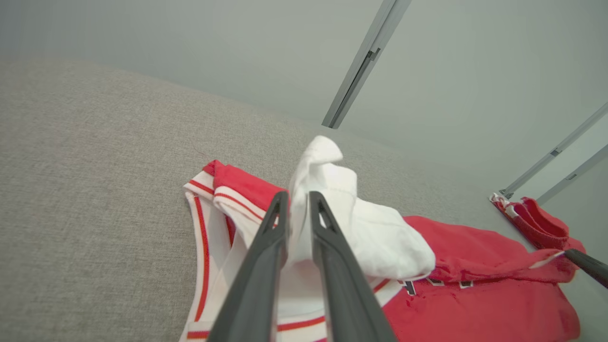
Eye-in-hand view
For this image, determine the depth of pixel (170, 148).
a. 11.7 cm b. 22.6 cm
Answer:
b
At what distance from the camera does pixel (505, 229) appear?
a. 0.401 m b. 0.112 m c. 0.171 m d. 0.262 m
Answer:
a
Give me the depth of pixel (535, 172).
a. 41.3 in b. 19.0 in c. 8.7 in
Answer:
a
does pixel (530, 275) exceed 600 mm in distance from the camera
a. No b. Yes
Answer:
a
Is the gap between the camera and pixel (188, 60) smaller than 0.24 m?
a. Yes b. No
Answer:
b
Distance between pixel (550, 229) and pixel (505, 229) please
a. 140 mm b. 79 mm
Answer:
b
